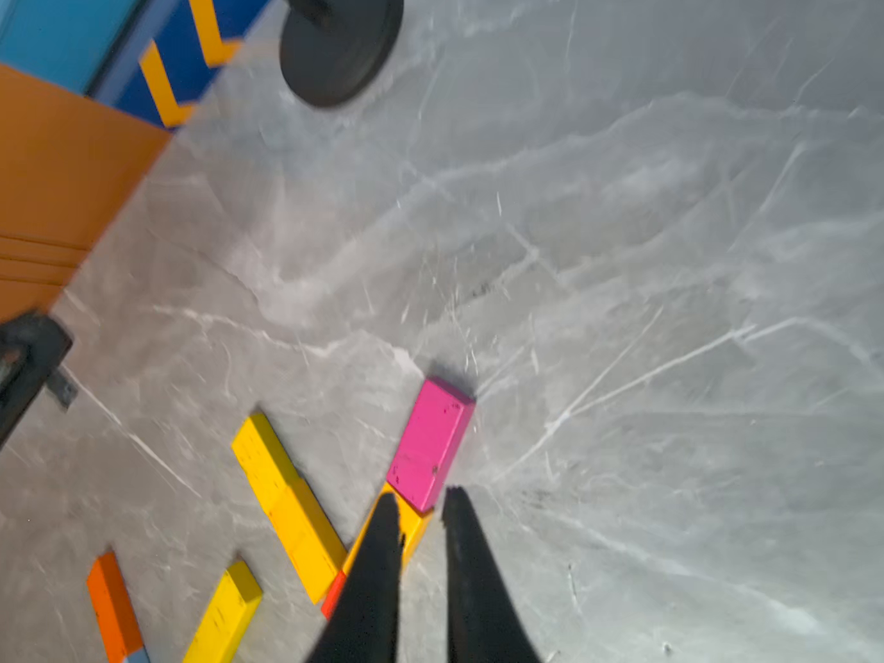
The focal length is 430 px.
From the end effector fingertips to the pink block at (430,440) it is 14.6 cm.
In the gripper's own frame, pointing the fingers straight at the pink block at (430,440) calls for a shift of 0.2 cm right and 9.6 cm down.
